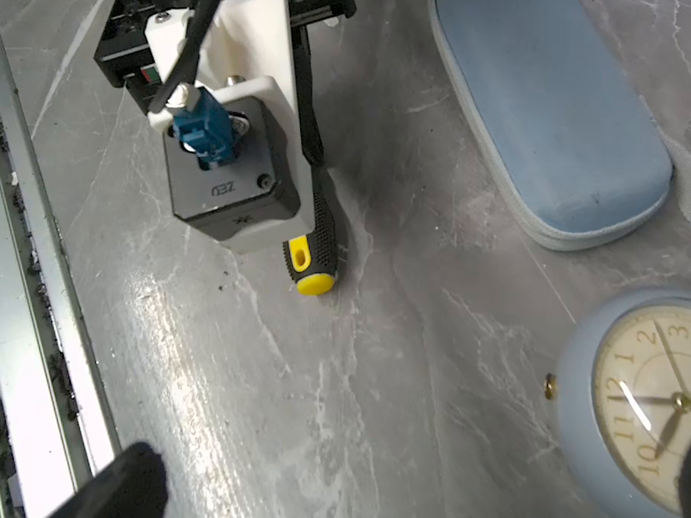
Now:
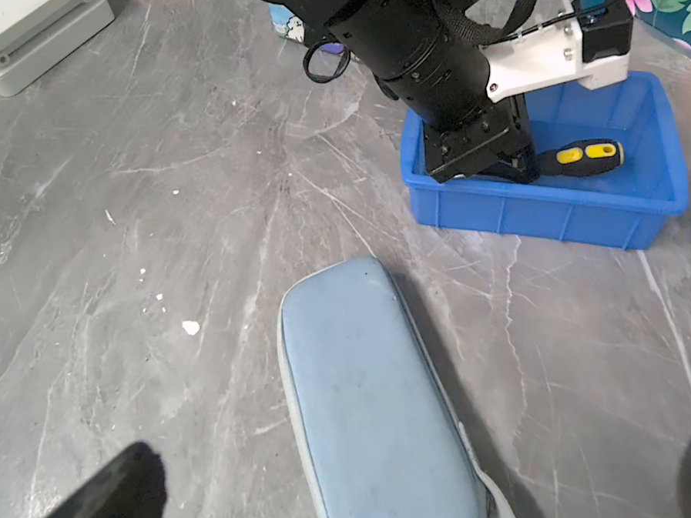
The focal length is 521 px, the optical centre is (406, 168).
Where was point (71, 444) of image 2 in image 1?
hidden
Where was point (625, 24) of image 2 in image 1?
moved
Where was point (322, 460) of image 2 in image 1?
[495, 114]
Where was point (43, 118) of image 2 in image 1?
out of view
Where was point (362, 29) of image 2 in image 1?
out of view
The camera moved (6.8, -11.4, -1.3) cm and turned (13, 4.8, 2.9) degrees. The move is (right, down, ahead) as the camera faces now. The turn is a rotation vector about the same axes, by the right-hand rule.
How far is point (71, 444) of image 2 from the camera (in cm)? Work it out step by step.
In image 1: hidden, so can't triangulate
Estimated depth ≈ 31.4 cm
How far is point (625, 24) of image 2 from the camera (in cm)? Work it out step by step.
In image 1: it moved, so can't triangulate
Estimated depth ≈ 29.9 cm
